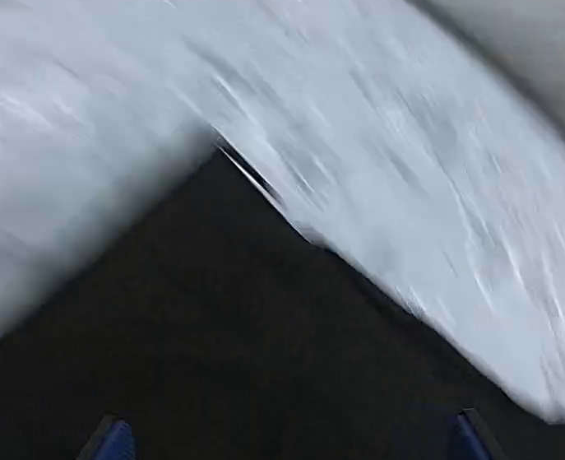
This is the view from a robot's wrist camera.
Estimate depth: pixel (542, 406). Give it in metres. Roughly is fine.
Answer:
~0.34 metres
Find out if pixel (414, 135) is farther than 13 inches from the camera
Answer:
yes
